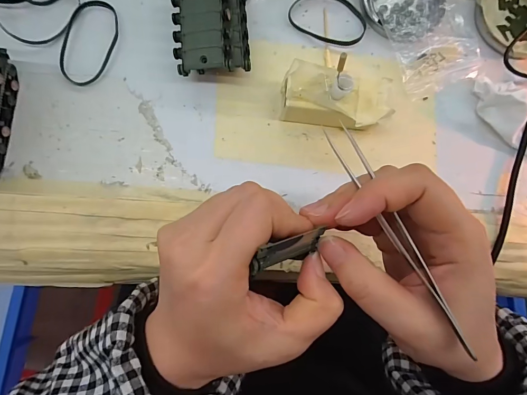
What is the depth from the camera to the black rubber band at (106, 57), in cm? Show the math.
Opposite edges: (106, 2), (72, 84)
True size across the view ≈ 7.2 cm
Size in pixels = √((106 − 72)² + (84 − 2)²) = 89 px
Focal length ≈ 320 px
Distance = focal length × true size / size in pixels = 320 × 7.2 / 89 = 25.9 cm
